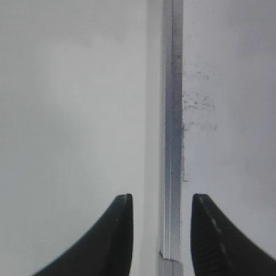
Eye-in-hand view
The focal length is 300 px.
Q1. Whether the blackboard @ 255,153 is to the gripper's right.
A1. Yes.

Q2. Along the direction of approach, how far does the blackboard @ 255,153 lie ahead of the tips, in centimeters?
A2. 17.0 cm ahead.

